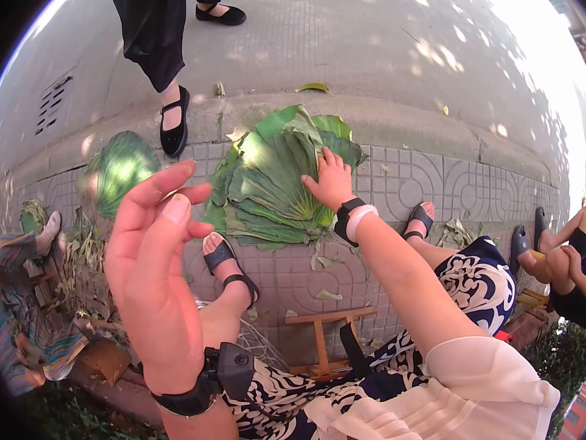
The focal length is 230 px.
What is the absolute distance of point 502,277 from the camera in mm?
215

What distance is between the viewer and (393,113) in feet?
2.124

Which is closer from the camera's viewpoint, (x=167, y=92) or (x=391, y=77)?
(x=167, y=92)

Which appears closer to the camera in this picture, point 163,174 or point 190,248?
point 163,174

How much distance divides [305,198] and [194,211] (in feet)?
1.113

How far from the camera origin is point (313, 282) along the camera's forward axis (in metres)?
0.686

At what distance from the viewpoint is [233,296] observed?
488 mm

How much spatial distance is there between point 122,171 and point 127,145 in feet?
0.290

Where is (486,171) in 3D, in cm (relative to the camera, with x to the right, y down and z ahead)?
(81.2, -21.8, 67.1)

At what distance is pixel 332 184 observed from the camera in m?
0.462

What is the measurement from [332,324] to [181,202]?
722 millimetres

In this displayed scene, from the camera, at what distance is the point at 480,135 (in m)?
0.679

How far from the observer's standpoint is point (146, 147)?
1.940 feet

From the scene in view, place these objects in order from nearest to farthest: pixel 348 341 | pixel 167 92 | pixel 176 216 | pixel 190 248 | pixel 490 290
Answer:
pixel 176 216 → pixel 490 290 → pixel 348 341 → pixel 167 92 → pixel 190 248

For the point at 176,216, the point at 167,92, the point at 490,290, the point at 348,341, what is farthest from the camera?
the point at 167,92

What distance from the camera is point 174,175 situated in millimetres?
140

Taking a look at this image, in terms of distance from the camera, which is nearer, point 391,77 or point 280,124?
point 280,124

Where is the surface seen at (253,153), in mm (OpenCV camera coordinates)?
(-103, -170, 554)

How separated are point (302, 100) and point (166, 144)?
436mm

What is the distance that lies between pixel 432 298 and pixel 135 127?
0.894 m

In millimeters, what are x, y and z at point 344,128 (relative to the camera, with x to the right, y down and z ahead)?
(128, -236, 532)

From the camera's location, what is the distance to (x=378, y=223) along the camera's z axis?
38.9 cm

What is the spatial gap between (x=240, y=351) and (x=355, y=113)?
2.276ft
